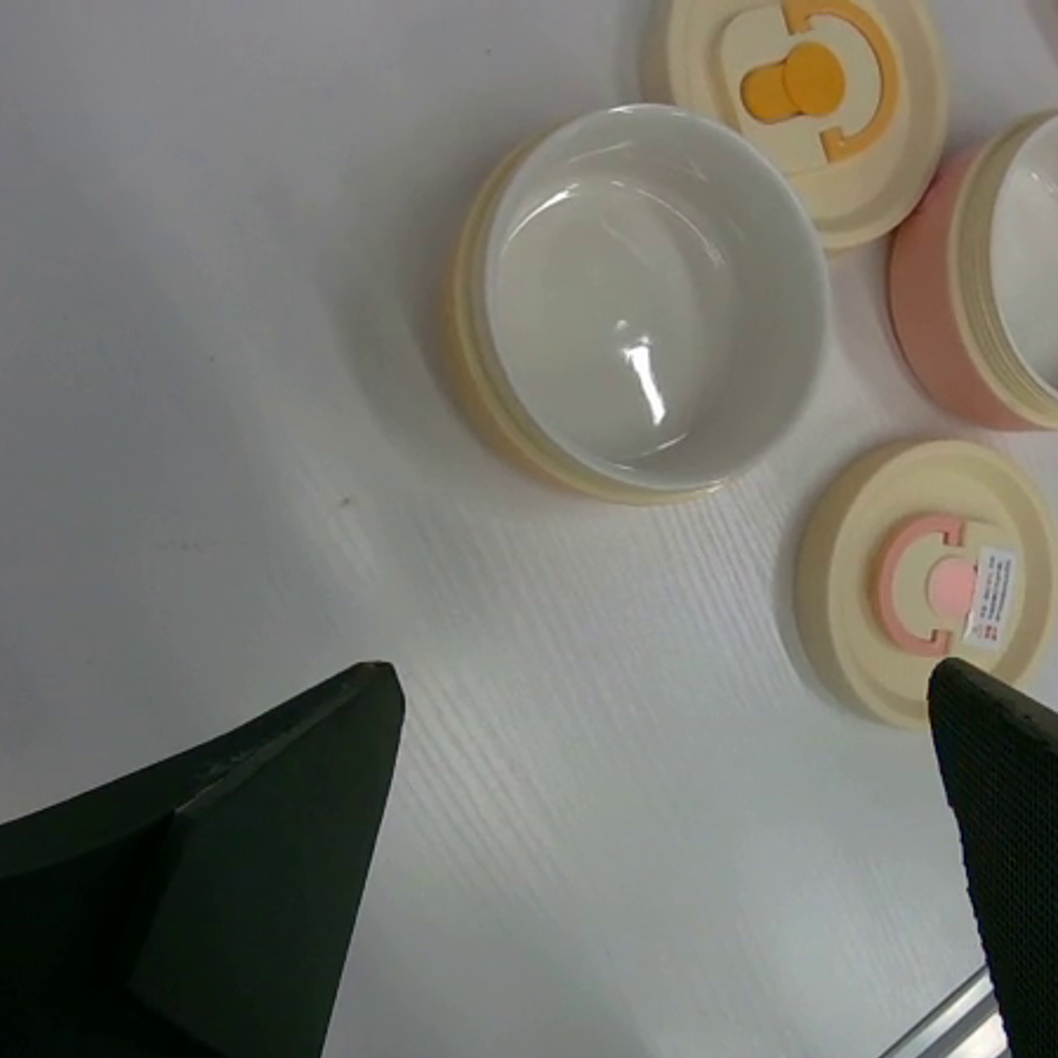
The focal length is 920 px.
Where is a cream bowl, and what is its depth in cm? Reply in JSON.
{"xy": [639, 295], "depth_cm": 30.6}
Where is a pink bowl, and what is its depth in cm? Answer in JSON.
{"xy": [1052, 272], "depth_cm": 37.3}
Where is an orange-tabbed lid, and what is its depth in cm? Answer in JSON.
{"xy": [804, 95], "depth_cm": 31.6}
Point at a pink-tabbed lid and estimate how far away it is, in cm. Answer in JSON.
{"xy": [922, 578], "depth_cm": 35.0}
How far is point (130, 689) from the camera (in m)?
0.261
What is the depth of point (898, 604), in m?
0.347
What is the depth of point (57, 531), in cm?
25.2
